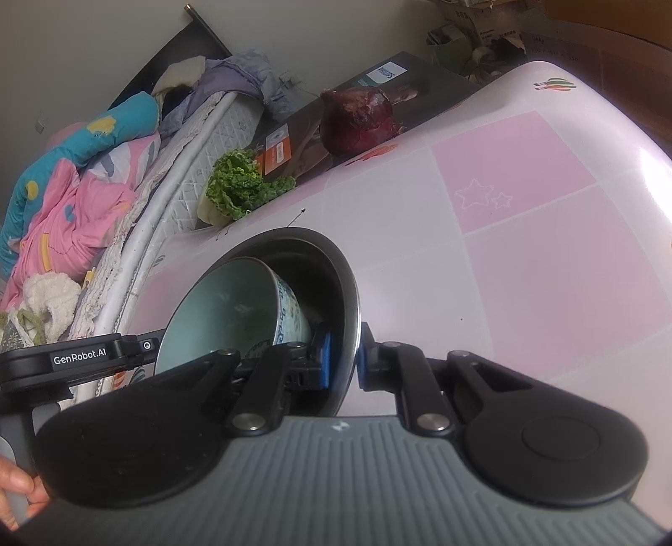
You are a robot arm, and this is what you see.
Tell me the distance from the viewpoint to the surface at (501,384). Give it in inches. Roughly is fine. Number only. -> 3
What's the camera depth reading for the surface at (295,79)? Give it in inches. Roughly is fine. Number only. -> 57
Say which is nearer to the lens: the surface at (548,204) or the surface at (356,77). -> surface at (548,204)
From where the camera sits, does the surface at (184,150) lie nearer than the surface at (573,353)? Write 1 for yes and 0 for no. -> 0
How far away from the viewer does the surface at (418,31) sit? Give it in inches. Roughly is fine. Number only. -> 49
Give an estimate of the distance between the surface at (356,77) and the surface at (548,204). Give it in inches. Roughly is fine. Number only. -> 23
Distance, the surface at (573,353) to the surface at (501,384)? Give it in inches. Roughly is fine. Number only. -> 3
